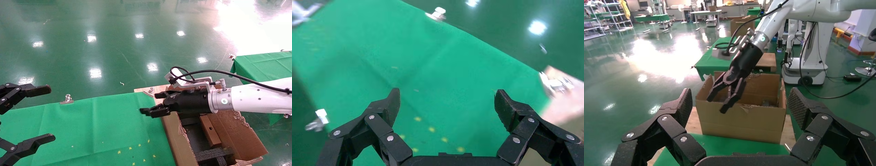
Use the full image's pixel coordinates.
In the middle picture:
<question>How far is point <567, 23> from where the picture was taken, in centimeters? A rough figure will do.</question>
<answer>48</answer>
